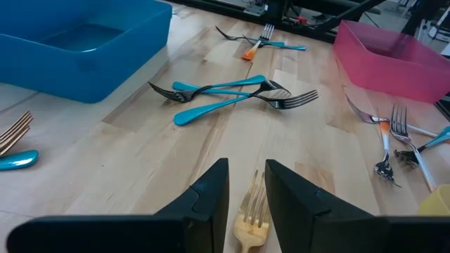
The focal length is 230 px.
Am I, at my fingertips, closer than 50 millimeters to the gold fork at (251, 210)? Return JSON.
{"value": false}

